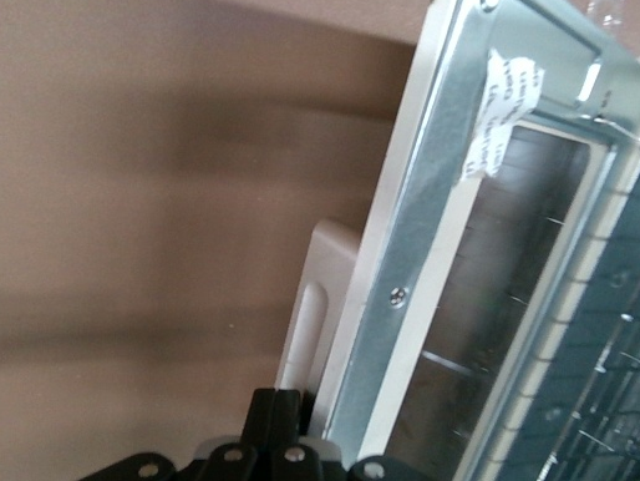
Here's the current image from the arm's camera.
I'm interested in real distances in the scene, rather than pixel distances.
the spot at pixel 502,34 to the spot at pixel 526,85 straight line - 0.019 m
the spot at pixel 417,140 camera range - 0.114 m
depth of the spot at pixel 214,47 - 0.176 m
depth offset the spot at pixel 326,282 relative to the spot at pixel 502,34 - 0.041 m
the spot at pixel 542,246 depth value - 0.243 m
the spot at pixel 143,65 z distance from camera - 0.169 m
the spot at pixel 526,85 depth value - 0.130 m
